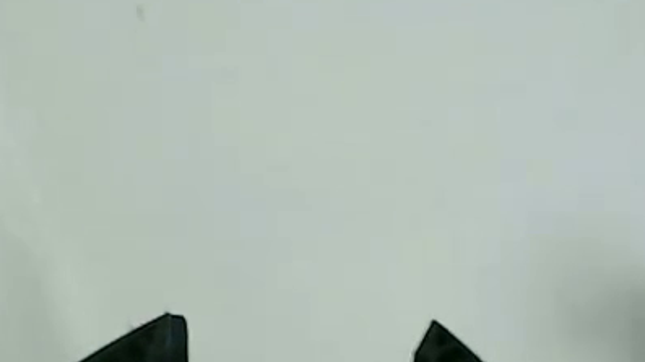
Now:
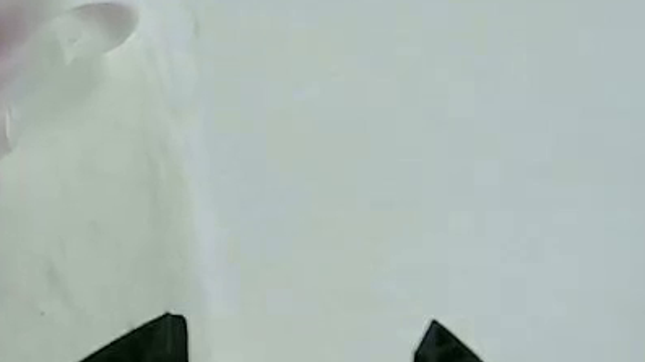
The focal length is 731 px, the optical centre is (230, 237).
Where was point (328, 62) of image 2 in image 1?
[158, 153]
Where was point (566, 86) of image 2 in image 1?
[364, 135]
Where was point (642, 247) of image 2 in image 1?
[456, 255]
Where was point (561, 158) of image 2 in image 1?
[372, 195]
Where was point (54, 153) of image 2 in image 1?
out of view
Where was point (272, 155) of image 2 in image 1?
[123, 241]
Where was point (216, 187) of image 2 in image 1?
[78, 279]
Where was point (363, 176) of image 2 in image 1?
[206, 243]
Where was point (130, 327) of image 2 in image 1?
out of view
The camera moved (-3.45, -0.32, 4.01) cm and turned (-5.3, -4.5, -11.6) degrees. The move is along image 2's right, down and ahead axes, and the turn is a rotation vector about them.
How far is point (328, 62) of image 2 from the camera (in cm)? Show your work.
In image 1: (158, 153)
Lens distortion: small
With the camera's turn undone = (158, 153) rotated by (5.3, 4.5, 11.6) degrees = (240, 77)
Parallax in x = 240 - 328 = -88 px
Pixels from centre = 240 - 230 = 10 px
Depth = (focal length · move right - pixels from centre · move ahead) / parallax = (731 · (-3.45) - 10 · 4.01) / (-88) = (-2521.95 - 40.1) / (-88) = -2562.05 / (-88) = 29.1 cm
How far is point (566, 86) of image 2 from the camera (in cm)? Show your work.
In image 1: (364, 135)
Lens distortion: small
With the camera's turn undone = (364, 135) rotated by (5.3, 4.5, 11.6) degrees = (452, 99)
Parallax in x = 452 - 566 = -114 px
Pixels from centre = 452 - 230 = 222 px
Depth = (focal length · move right - pixels from centre · move ahead) / parallax = (731 · (-3.45) - 222 · 4.01) / (-114) = (-2521.95 - 890.22) / (-114) = -3412.17 / (-114) = 29.9 cm
